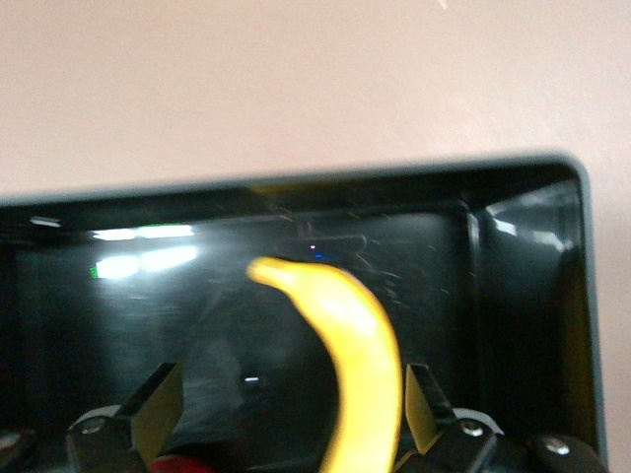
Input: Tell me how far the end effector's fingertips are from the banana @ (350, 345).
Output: 1.7 in
